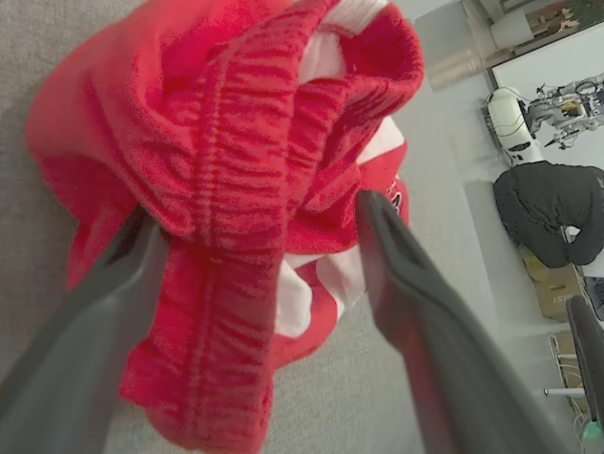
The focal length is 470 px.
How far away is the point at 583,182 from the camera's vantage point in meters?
2.42

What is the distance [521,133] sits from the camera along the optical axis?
2.88 metres

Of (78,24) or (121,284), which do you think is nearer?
(121,284)

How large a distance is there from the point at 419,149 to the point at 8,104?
0.42m

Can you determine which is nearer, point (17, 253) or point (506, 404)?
point (506, 404)

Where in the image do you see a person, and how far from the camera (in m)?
(570,213), 2.434 m

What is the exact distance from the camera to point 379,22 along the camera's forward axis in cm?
11.7

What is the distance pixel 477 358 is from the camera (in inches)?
2.86

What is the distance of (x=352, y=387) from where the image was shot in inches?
10.87

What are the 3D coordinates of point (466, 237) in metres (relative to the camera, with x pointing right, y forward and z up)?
(0.190, 0.567, -0.011)

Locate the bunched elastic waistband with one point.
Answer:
[236, 138]

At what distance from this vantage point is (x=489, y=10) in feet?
12.73

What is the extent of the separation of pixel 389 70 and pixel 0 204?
0.11 meters

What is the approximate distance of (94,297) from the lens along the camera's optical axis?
75 mm

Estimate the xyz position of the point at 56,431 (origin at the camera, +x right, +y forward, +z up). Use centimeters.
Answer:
(-3.2, 6.1, -2.7)

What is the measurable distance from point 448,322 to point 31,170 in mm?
121

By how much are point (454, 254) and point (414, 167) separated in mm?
107

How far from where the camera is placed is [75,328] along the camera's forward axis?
7.0 centimetres

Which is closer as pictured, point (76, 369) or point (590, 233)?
point (76, 369)
